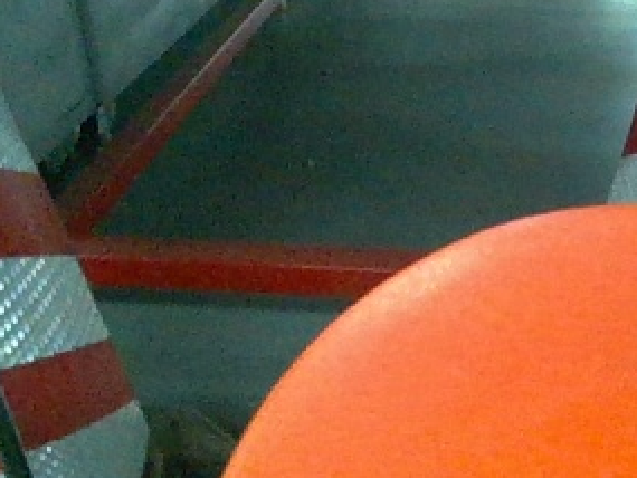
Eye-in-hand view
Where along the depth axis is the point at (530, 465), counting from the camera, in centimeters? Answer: 9.1 centimeters
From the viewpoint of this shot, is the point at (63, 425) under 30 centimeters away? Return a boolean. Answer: False
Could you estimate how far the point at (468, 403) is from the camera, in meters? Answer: 0.096 meters
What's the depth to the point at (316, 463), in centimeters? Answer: 9.5 centimeters
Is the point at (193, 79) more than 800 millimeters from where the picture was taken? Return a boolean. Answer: True
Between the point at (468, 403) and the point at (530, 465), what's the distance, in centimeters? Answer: 0.9 centimeters
